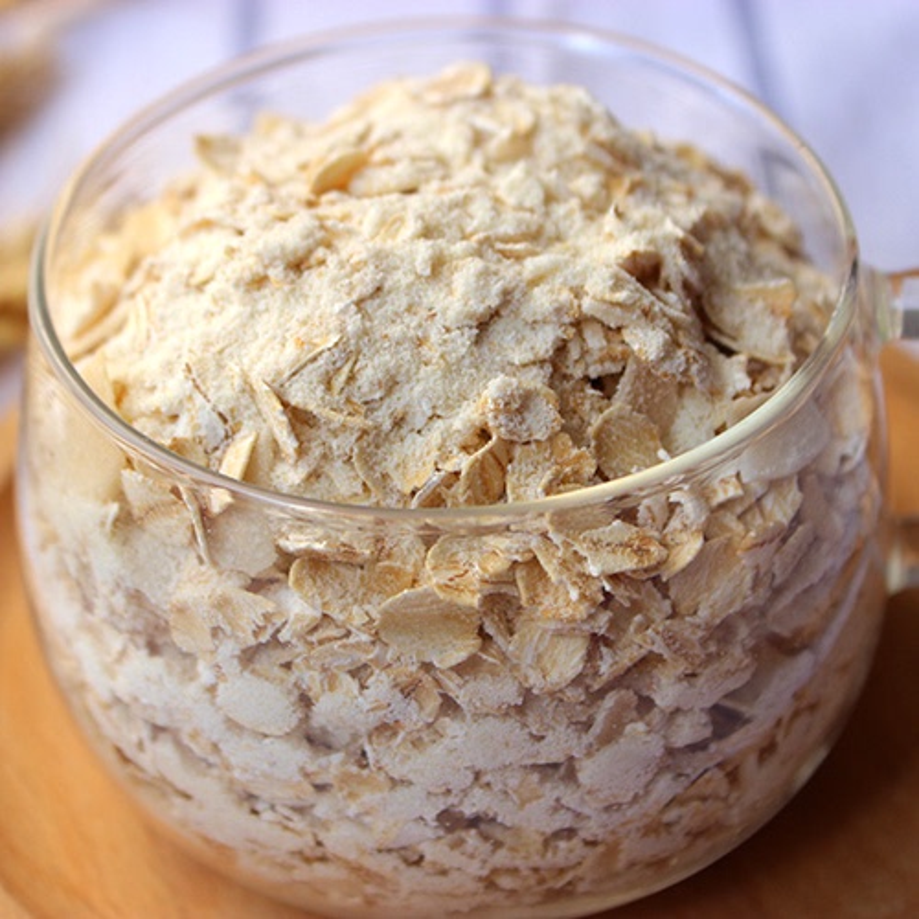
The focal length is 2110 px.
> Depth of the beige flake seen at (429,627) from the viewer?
8.0 inches
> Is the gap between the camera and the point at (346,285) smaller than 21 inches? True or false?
true
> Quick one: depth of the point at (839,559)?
8.8 inches
